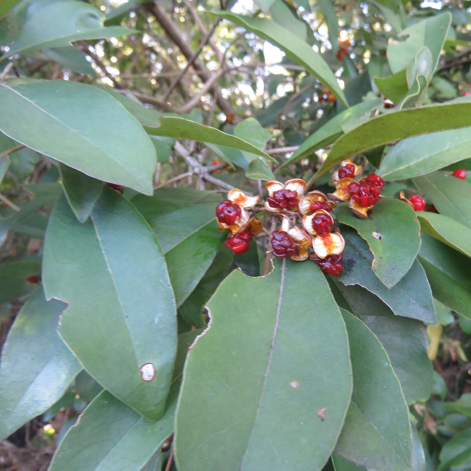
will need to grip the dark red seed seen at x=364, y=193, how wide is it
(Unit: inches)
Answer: 0.3 in
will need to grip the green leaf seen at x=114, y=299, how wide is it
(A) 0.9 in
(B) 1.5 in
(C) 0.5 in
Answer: B
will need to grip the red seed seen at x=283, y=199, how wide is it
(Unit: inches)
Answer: 0.3 in
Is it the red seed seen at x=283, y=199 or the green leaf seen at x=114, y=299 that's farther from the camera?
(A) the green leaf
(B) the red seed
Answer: B
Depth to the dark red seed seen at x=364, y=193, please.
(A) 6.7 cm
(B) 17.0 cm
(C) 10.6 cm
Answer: B
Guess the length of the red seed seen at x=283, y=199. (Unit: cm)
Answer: 1.3 cm
